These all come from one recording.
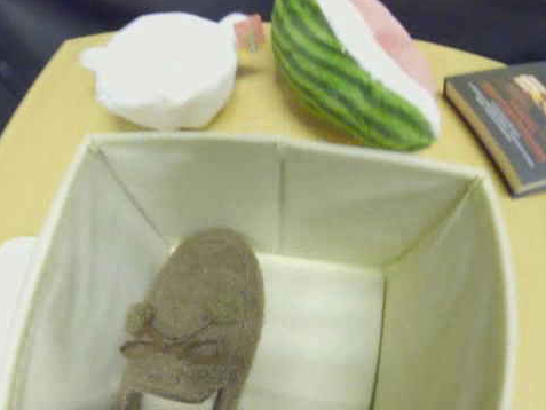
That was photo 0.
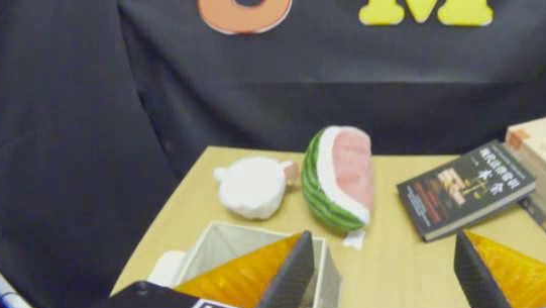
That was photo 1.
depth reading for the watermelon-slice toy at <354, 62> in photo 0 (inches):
11.3
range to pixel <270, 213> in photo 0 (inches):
8.9
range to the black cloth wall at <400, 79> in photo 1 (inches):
31.5
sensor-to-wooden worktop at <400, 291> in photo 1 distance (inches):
19.7
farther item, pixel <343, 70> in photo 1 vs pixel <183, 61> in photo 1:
pixel <183, 61> in photo 1
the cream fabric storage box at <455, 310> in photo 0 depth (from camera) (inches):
6.4
